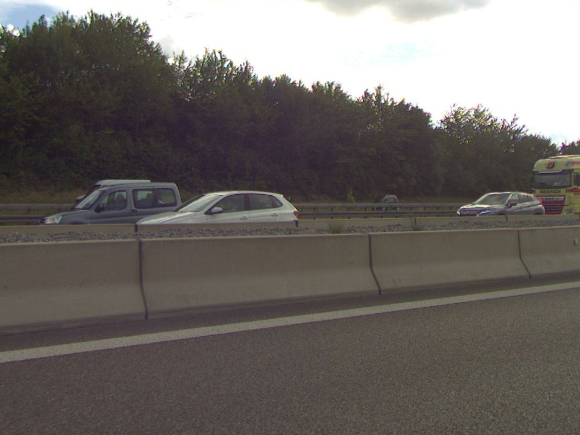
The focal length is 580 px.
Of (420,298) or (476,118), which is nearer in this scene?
(420,298)

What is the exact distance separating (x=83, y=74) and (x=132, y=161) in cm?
971

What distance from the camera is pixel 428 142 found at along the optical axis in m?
74.2

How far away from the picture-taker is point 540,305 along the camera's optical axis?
7701 mm

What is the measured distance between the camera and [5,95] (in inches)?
1795

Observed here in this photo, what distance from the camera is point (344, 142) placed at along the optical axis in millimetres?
64684

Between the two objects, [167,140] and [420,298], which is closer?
[420,298]

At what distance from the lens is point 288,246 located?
25.2ft

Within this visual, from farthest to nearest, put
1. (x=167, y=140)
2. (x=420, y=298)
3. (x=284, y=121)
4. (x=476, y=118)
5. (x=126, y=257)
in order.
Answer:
(x=476, y=118), (x=284, y=121), (x=167, y=140), (x=420, y=298), (x=126, y=257)

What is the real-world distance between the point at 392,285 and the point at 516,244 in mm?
3283

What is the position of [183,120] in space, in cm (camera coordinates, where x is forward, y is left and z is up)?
(5743, 1069, 938)

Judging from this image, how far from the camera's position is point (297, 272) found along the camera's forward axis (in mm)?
7744

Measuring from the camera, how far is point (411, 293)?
26.4ft

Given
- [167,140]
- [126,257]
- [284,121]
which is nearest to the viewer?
[126,257]

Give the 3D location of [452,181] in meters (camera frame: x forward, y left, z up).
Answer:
(75.95, -19.95, 4.44)

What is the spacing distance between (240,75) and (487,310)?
5630cm

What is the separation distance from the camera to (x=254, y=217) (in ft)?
37.6

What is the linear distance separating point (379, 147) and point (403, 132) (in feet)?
11.8

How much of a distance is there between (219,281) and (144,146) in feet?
156

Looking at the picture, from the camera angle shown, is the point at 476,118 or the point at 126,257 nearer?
the point at 126,257

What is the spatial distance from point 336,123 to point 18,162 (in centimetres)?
3361

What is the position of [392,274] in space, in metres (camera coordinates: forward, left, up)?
(8.68, -1.44, -0.77)

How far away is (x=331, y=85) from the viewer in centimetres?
7220
